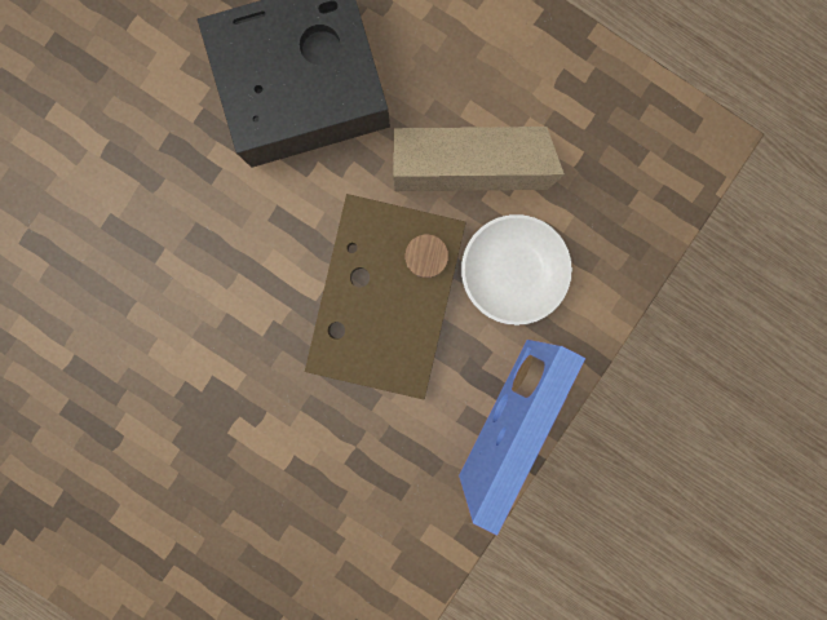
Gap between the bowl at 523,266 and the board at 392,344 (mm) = 8 mm
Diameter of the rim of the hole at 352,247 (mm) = 10 mm
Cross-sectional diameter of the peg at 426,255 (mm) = 40 mm
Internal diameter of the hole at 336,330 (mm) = 17 mm
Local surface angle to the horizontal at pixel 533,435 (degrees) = 0°
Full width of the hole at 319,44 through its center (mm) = 37 mm
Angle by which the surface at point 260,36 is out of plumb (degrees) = 90°
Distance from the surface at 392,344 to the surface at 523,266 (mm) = 149 mm
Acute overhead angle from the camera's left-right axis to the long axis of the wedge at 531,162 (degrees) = 1°
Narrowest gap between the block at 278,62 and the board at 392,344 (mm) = 54 mm
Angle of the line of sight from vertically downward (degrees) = 1°
